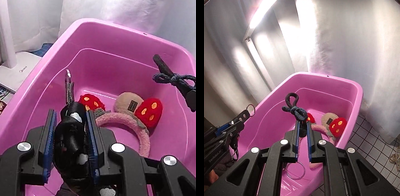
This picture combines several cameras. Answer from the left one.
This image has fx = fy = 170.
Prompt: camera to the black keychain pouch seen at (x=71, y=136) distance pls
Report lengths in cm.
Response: Depth: 10.4cm.

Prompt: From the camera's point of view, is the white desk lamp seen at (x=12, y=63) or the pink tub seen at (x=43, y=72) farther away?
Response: The white desk lamp is the farther one.

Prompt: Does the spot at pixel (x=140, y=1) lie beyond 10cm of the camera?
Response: Yep.

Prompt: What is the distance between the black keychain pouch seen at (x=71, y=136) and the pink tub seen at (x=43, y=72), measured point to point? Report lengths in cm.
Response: Looks like 14.2cm.

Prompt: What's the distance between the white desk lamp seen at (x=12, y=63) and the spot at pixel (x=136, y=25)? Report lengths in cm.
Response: Around 33.2cm, point to point.

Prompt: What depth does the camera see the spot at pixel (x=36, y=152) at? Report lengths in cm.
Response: Close to 8.0cm.

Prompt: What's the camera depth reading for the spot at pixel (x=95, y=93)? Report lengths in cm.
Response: It's 44.3cm away.

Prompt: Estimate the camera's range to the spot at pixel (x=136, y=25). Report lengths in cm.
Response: Around 31.1cm.

